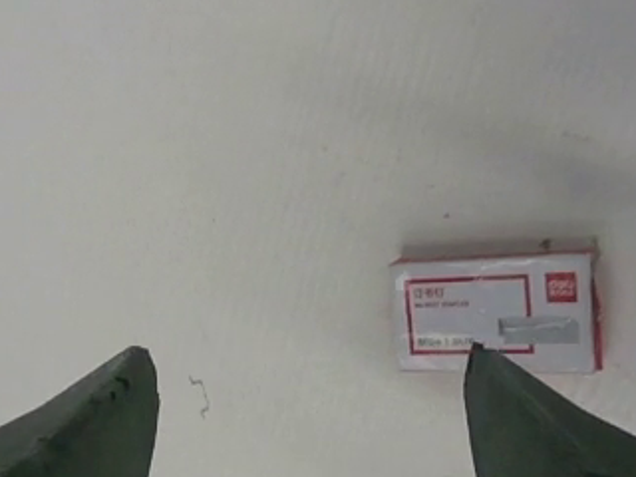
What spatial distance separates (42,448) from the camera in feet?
0.303

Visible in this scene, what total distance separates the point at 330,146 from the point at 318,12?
4.8cm

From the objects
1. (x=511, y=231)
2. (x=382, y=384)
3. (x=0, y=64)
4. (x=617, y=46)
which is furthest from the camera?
(x=0, y=64)

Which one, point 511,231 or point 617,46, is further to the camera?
point 511,231

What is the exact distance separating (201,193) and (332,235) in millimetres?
60

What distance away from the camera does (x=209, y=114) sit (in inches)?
12.19

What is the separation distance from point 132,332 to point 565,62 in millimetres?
208

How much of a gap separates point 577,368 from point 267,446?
0.429 ft

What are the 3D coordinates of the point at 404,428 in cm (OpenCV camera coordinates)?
(3.3, 7.2, 28.8)

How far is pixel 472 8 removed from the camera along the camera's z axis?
262 millimetres

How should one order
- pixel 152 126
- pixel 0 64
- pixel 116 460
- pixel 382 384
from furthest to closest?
pixel 0 64 > pixel 152 126 > pixel 382 384 > pixel 116 460

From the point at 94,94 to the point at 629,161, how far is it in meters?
0.216

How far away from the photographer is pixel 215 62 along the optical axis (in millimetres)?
306

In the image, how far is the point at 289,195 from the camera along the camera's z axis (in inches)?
11.75

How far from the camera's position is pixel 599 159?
9.84 inches

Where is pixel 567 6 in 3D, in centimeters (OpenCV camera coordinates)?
(8.0, -7.4, 24.9)

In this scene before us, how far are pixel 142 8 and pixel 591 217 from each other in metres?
0.194

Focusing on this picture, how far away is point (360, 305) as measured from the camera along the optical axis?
0.291 metres

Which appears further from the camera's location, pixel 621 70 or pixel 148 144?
pixel 148 144

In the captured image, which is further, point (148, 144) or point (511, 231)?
point (148, 144)

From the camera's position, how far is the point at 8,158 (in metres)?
0.358

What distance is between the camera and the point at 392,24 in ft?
0.900

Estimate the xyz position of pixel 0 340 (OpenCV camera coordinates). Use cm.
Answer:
(-15.4, 5.0, 37.4)
